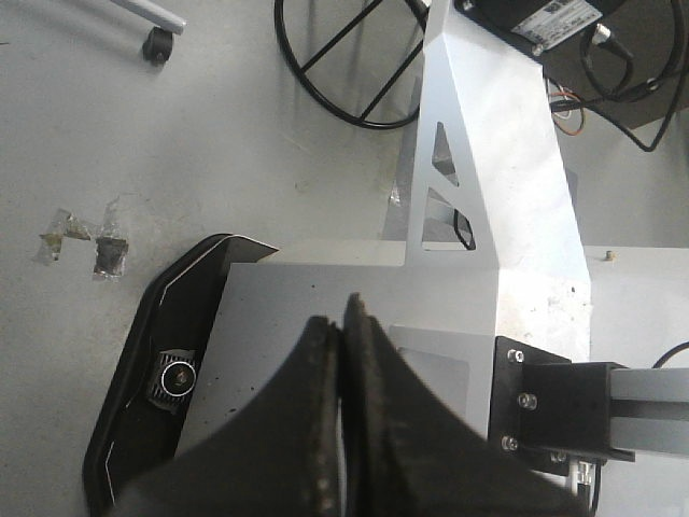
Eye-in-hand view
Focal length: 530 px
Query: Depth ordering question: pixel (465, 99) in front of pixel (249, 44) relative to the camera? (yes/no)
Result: Yes.
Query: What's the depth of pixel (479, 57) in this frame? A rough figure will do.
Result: Somewhere near 407 mm.
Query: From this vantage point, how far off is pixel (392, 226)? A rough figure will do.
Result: Maybe 1292 mm.
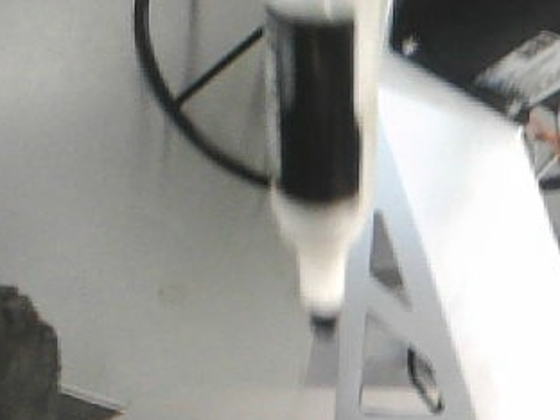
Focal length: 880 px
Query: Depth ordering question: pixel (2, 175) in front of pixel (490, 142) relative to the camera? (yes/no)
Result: No.
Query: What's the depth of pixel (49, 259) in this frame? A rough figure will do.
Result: Somewhere near 1130 mm.
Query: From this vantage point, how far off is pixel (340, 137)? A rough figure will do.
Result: Maybe 175 mm.
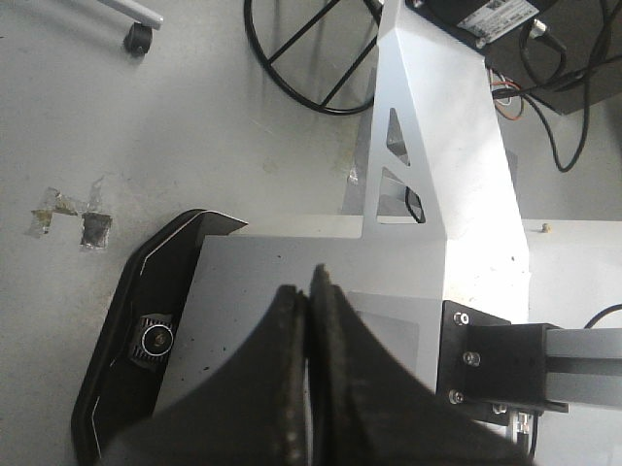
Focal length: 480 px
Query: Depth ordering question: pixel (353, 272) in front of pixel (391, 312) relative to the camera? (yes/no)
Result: No.
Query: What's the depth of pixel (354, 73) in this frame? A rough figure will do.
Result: Somewhere near 1406 mm.
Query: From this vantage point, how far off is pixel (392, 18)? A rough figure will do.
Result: Maybe 400 mm.
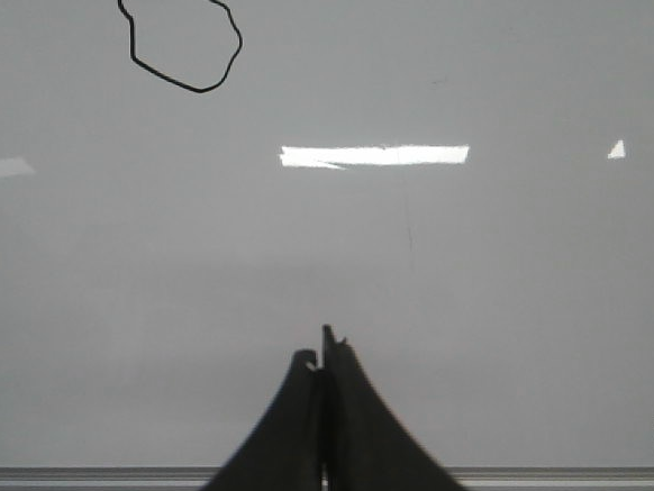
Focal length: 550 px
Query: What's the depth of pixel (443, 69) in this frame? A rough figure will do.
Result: Somewhere near 345 mm.
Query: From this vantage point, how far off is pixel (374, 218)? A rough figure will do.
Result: Maybe 352 mm.
